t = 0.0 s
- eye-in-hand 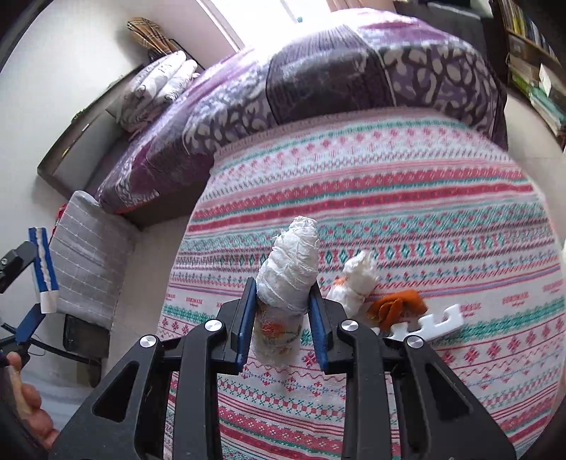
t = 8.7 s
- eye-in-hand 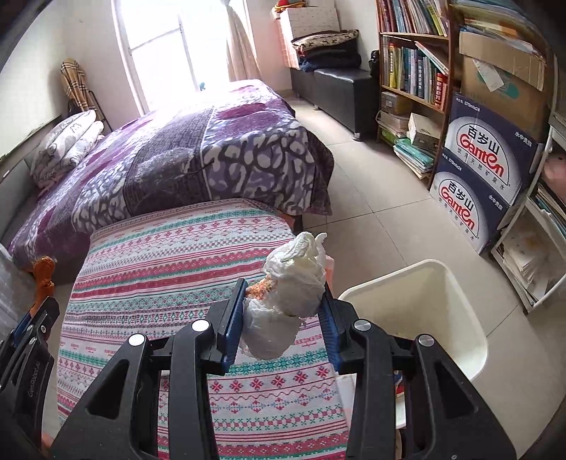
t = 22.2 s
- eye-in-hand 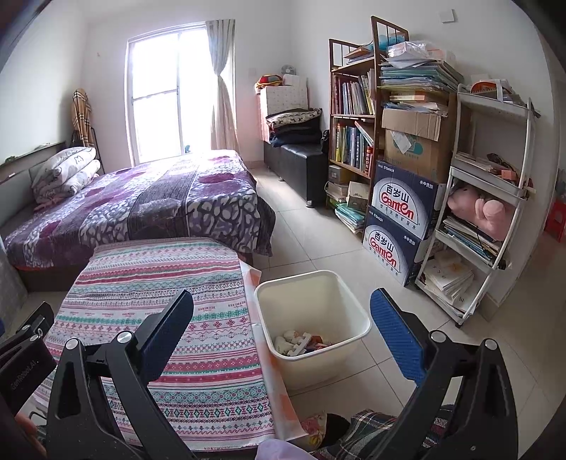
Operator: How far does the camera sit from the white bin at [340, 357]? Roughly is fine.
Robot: around 416 millimetres
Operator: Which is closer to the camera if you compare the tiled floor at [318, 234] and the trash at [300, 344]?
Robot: the trash
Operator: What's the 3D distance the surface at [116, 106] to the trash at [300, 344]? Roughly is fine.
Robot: around 3173 millimetres
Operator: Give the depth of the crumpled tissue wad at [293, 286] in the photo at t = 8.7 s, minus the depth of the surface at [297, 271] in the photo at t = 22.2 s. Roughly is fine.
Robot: -881 millimetres
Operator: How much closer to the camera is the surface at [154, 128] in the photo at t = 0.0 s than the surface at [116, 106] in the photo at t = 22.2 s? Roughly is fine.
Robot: 876 millimetres
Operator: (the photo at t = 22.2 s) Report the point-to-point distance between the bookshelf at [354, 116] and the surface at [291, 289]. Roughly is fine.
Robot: around 989 millimetres
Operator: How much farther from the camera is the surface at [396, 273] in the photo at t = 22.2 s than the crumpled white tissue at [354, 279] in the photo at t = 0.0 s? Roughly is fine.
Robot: 695 millimetres
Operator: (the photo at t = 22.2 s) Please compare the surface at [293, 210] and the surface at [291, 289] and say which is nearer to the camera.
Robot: the surface at [291, 289]
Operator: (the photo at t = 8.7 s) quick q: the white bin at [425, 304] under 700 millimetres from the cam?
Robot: yes
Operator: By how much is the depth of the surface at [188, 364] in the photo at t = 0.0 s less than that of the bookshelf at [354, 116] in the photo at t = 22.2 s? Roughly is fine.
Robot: 985 millimetres
